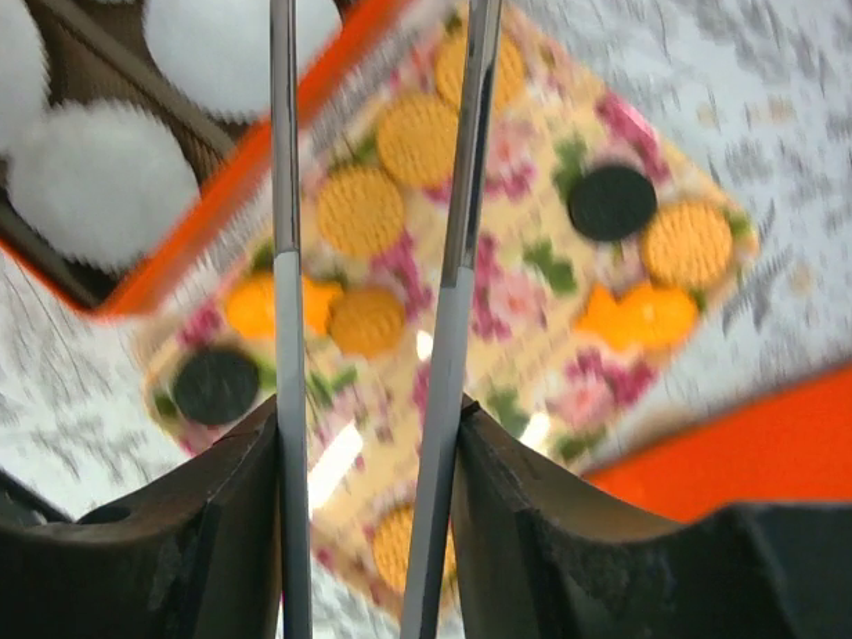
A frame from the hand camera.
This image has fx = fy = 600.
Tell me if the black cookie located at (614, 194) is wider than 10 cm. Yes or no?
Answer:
no
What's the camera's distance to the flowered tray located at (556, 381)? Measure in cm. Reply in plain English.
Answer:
The camera sees the flowered tray located at (556, 381) at a depth of 33.6 cm.
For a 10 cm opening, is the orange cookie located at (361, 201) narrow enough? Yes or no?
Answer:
yes
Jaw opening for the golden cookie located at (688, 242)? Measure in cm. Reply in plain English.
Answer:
The real-world width of the golden cookie located at (688, 242) is close to 4.8 cm.
